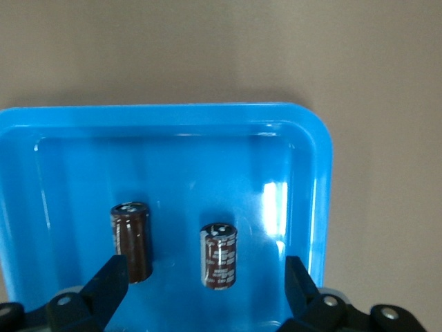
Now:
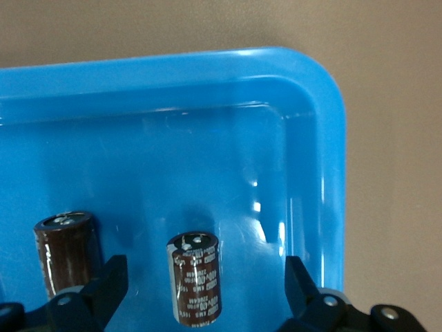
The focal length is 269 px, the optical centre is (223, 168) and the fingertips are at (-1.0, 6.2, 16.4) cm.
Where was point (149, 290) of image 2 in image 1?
[184, 262]
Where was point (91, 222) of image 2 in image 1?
[147, 211]
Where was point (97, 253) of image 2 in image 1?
[149, 233]
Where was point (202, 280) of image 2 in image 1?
[225, 257]
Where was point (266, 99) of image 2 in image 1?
[277, 133]
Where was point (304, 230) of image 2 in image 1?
[299, 229]
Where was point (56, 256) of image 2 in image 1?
[123, 233]
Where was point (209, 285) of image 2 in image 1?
[229, 261]
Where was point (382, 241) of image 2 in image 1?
[359, 240]
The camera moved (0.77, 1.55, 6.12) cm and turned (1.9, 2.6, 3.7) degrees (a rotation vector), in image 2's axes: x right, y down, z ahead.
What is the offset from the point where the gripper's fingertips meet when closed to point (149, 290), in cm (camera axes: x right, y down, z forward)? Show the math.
In image 1: (184, 262)
Lens distortion: small
Without the rotation = (184, 262) rotated by (-1.9, -2.6, -3.7) degrees = (177, 276)
Disparity in x = 177 − 149 = 28 px
Pixels from centre = 177 − 223 = -46 px
Depth = (focal length × move right − pixels from centre × move ahead) ÷ disparity = (269 × 0.77 − (-46) × 6.12) ÷ 28 = (207.13 − (-281.52)) ÷ 28 = 488.65 ÷ 28 = 17.5 cm
Right of the camera = (x − centre x) × depth ÷ focal length = (149 − 223) × 17.5 ÷ 269 = -4.8 cm
Down from the camera = (y − centre y) × depth ÷ focal length = (290 − 168) × 17.5 ÷ 269 = 7.9 cm
From the fingertips = (right, down, depth) − fingertips = (-4.8, 7.9, 17.5) − (-1.0, 6.2, 16.4) = (-3.8, 1.7, 1.1) cm
Would the fingertips close on that exact spot? maybe
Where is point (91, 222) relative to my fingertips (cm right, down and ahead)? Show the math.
In image 1: (147, 211)
Lens distortion: small
Without the rotation = (147, 211) rotated by (-1.9, -2.6, -3.7) degrees = (136, 226)
Disparity in x = 136 − 91 = 45 px
Pixels from centre = 136 − 223 = -87 px
Depth = (focal length × move right − pixels from centre × move ahead) ÷ disparity = (269 × 0.77 − (-87) × 6.12) ÷ 45 = (207.13 − (-532.44)) ÷ 45 = 739.57 ÷ 45 = 16.4 cm
Right of the camera = (x − centre x) × depth ÷ focal length = (91 − 223) × 16.4 ÷ 269 = -8.0 cm
Down from the camera = (y − centre y) × depth ÷ focal length = (222 − 168) × 16.4 ÷ 269 = 3.3 cm
From the fingertips = (right, down, depth) − fingertips = (-8.0, 3.3, 16.4) − (-1.0, 6.2, 16.4) = (-7.0, -2.9, 0.0) cm
Would the fingertips close on that exact spot? no
